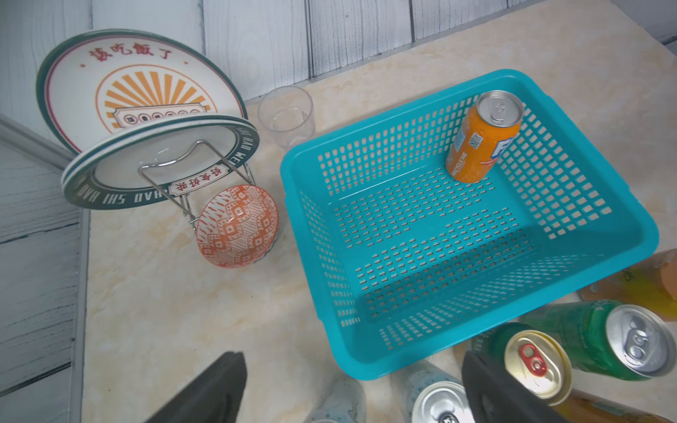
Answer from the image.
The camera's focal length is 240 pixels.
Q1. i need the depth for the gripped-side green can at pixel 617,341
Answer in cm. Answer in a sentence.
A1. The gripped-side green can at pixel 617,341 is at a depth of 20.3 cm.

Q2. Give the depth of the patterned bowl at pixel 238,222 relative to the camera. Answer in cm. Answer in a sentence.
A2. The estimated depth of the patterned bowl at pixel 238,222 from the camera is 37.2 cm.

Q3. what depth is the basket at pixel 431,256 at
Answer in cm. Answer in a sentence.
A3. Measured from the camera, the basket at pixel 431,256 is 34.4 cm away.

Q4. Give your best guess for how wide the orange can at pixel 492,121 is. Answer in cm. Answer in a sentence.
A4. For the orange can at pixel 492,121, the width is 6.2 cm.

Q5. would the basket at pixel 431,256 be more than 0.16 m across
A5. Yes.

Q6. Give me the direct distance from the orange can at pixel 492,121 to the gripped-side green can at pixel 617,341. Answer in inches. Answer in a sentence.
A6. The segment joining the orange can at pixel 492,121 and the gripped-side green can at pixel 617,341 has a length of 9.1 in.

